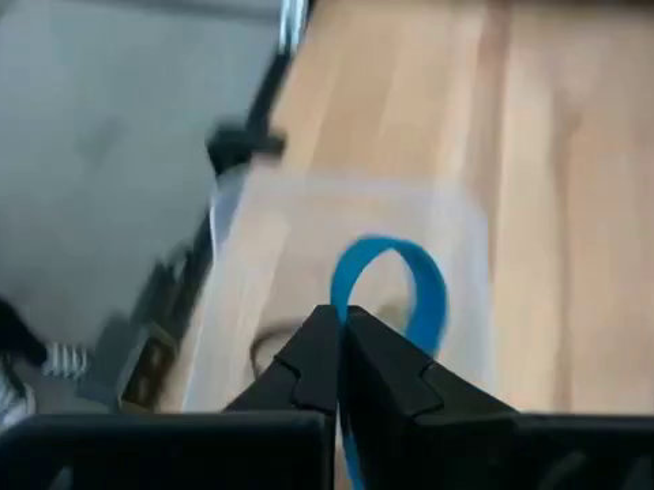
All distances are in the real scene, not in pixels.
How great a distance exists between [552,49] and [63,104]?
4.879 ft

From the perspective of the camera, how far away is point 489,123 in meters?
0.361

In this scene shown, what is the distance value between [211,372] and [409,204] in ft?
0.583

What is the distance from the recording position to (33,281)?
42.78 inches

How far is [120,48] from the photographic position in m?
1.518

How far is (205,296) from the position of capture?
11.27 inches

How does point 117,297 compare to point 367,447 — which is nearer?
point 367,447

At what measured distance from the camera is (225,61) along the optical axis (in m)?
1.480

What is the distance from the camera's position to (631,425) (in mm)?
36

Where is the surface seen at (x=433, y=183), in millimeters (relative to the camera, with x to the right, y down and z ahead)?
(78, -46, 332)

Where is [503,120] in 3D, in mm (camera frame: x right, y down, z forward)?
(140, -100, 362)

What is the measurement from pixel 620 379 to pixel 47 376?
1.086 meters

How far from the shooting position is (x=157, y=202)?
1210 mm

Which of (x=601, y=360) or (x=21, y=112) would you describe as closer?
(x=601, y=360)

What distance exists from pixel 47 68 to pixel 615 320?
1.792 m

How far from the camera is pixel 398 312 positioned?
284 mm

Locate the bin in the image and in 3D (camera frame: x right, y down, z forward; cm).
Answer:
(263, 259), at (-4.4, 1.0, 30.0)

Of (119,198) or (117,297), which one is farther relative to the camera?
(119,198)

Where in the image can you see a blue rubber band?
(386, 245)
